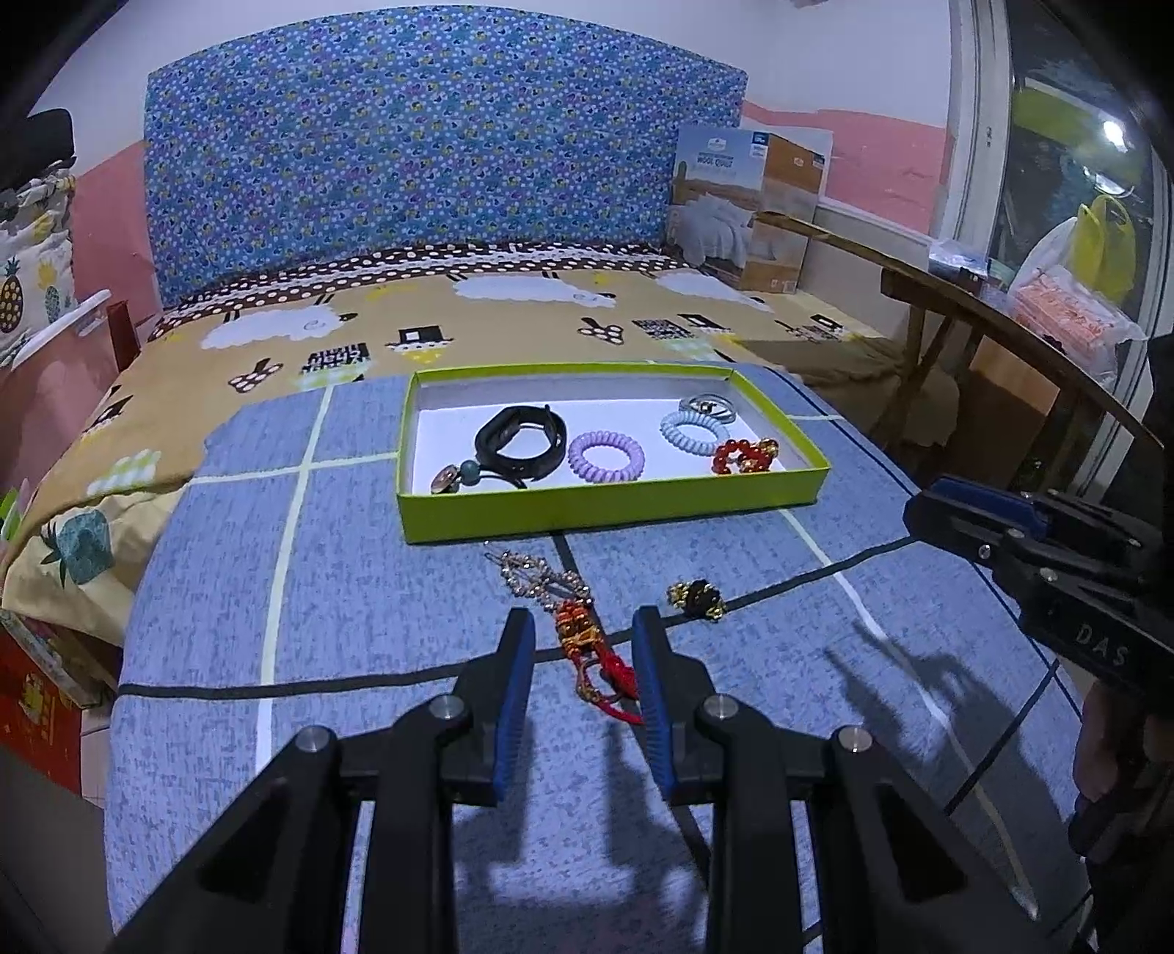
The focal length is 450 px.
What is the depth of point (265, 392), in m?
0.46
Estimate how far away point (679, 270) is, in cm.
123.5
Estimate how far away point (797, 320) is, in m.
1.00
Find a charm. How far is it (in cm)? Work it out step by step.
Position in the image: (698, 597)
Edge pixels: (667, 595), (723, 602)
Apparent size = √((723 - 667)² + (602 - 595)²) = 56 px
True size ≈ 2.9 cm
Depth = focal length × true size / apparent size = 450 × 2.9 / 56 = 23.3 cm
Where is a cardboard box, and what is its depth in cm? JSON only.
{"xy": [727, 173], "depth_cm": 102.1}
